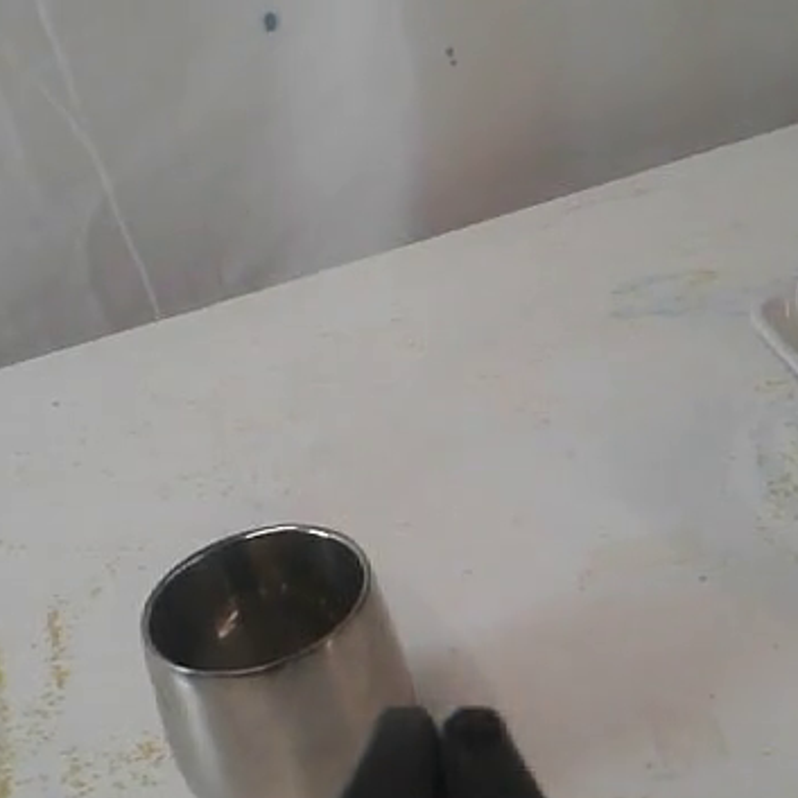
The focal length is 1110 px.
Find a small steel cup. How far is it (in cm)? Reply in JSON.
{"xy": [254, 688], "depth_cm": 29.7}
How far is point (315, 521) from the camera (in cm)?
47.5
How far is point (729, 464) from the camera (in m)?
0.458
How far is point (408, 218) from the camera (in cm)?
80.8
